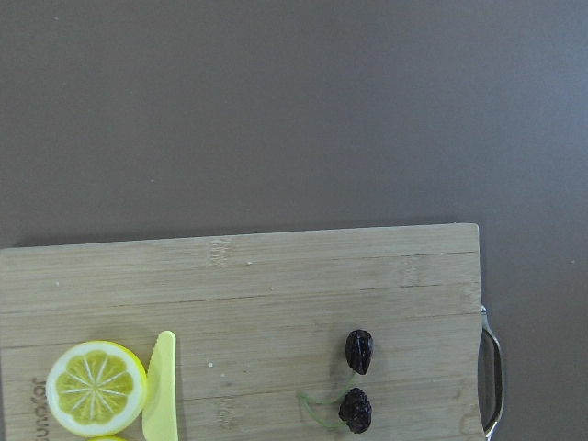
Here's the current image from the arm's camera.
ok so the point at 30,317 and the point at 526,416, which one is further away from the camera in this shot
The point at 526,416
How far off is the point at 240,167 from whoever took this picture? (Unit: inches)
12.0 in
Say the depth of the point at 333,277. (Unit: inches)
12.0 in
What's the range from the camera to the point at 554,216? (Unit: inches)
13.3 in
Is the point at 234,76 out past 8 in from the camera? Write 1 for yes and 0 for no.
1
How far does the point at 159,221 lie from the point of view of this shot? (Unit: inches)
11.7 in
